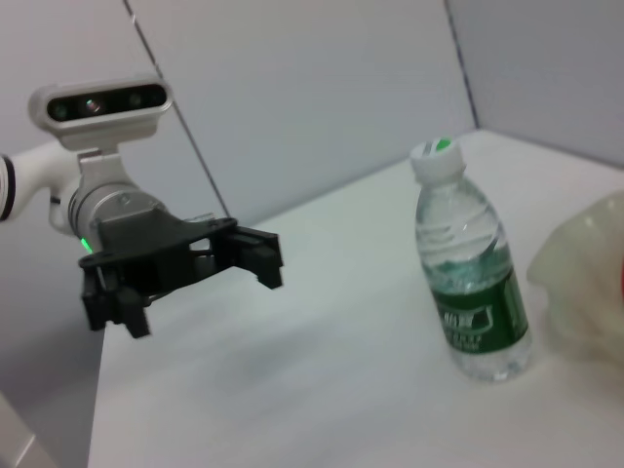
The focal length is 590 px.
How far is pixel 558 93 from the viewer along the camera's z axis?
68.3 cm

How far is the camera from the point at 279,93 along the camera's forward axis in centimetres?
81.7

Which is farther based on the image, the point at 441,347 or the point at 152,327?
the point at 152,327

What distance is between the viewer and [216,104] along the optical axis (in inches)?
31.75

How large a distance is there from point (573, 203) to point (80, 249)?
63.2cm

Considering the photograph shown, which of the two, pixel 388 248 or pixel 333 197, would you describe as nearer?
pixel 388 248

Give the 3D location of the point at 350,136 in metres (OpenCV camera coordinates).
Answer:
(0.046, -0.146, 0.863)

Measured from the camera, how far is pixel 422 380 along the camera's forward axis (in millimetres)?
454

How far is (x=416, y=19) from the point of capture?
32.28 inches

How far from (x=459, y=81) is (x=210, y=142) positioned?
0.373 m

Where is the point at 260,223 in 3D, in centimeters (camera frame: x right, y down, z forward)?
(-8.5, -1.7, 86.6)

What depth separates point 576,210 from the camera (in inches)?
23.46

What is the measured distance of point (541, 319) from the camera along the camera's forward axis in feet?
1.540

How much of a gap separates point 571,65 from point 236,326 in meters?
0.455

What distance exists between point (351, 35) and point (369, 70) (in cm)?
5.4

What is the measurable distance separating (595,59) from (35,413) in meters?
0.892

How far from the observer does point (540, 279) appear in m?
0.429

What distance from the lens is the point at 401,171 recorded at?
85.7 centimetres

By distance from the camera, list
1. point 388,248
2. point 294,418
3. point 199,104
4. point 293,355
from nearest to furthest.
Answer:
point 294,418
point 293,355
point 388,248
point 199,104

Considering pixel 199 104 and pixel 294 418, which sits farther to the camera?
pixel 199 104

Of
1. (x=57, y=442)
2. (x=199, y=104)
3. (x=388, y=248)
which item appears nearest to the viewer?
(x=388, y=248)

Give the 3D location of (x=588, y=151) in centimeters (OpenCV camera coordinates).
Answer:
(30.7, -9.6, 67.9)

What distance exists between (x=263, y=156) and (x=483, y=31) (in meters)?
0.337
